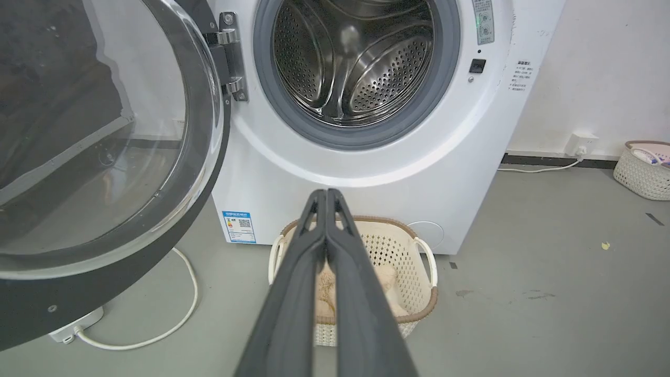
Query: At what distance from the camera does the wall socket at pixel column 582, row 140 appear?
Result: Roughly 994 millimetres
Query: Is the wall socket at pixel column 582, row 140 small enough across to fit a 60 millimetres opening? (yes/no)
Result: No
